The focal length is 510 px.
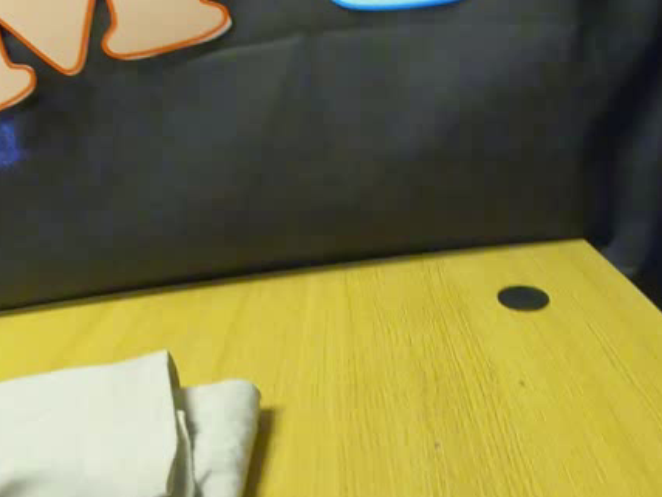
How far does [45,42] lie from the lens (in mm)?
496

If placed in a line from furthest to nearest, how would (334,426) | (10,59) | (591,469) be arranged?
1. (10,59)
2. (334,426)
3. (591,469)

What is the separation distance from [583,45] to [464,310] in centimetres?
44.4

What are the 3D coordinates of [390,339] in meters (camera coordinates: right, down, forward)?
(0.059, 0.099, 0.473)

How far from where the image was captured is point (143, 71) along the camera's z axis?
0.54m

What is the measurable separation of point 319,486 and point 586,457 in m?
0.19

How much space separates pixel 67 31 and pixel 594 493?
72.7cm

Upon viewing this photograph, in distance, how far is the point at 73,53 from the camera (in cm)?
51.3

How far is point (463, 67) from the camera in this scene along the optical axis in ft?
1.84

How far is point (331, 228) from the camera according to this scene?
0.65 metres

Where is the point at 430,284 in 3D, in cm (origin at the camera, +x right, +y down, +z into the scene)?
(11.9, 4.5, 58.0)

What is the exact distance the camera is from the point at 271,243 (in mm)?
650

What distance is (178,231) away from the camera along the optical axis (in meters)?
0.63

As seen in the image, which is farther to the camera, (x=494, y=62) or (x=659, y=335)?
(x=494, y=62)

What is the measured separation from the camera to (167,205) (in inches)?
24.32

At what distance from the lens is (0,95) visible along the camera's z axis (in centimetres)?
51.4

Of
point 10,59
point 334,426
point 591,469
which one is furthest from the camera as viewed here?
point 10,59

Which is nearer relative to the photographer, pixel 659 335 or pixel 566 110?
pixel 659 335

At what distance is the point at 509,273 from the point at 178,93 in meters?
0.47

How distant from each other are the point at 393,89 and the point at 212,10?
237 millimetres

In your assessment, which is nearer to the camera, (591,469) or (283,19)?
(591,469)

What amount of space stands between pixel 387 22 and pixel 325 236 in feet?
1.05

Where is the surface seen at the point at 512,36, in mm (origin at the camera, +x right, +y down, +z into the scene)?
(234, -311, 548)
